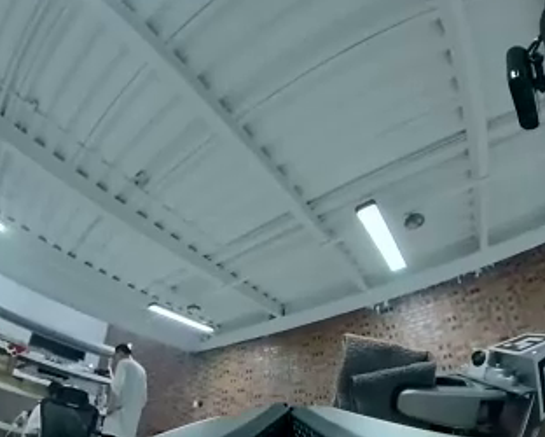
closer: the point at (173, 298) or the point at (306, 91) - the point at (306, 91)
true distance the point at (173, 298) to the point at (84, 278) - 1.43 m
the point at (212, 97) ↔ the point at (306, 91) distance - 0.69 m
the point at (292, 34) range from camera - 1.65 m
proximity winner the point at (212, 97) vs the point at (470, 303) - the point at (212, 97)
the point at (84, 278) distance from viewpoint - 3.42 m
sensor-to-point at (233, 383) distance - 3.99 m
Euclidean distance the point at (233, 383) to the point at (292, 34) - 4.78 m
